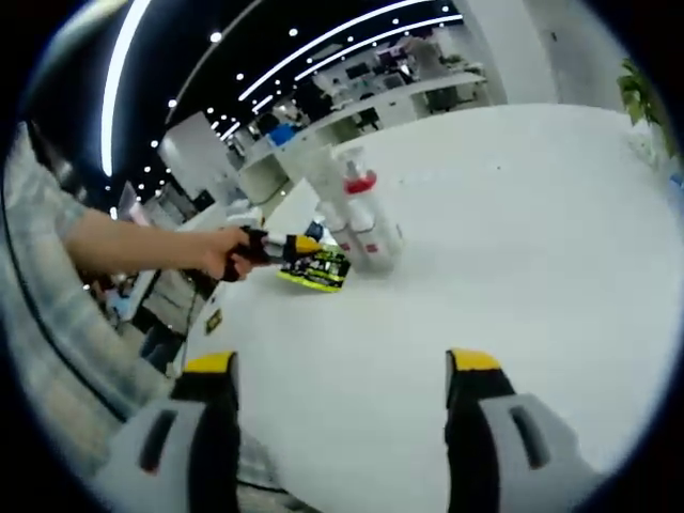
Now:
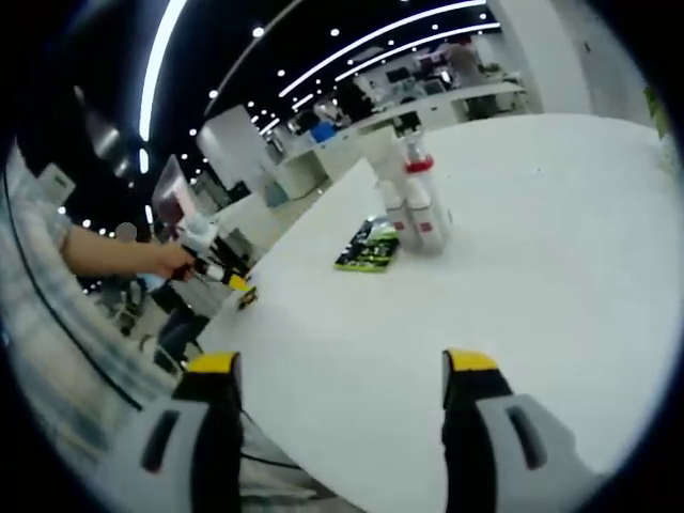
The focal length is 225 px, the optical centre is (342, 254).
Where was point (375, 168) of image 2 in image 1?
[316, 188]
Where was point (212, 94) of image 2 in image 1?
[171, 103]
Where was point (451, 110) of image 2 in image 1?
[410, 104]
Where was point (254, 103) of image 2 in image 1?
[214, 108]
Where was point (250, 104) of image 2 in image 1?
[210, 110]
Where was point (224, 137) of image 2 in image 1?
[186, 146]
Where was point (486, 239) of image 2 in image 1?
[438, 253]
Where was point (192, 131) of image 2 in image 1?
[154, 143]
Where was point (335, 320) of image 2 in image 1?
[291, 344]
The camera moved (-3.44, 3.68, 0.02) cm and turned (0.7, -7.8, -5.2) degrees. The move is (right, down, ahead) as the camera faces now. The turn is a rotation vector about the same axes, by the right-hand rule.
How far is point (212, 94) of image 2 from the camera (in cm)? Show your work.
Same point in image 1: (171, 103)
Lens distortion: too large to triangulate
Estimated depth ≈ 257.3 cm
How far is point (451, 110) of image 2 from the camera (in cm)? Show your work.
Same point in image 1: (410, 104)
Lens distortion: too large to triangulate
Estimated depth ≈ 163.1 cm
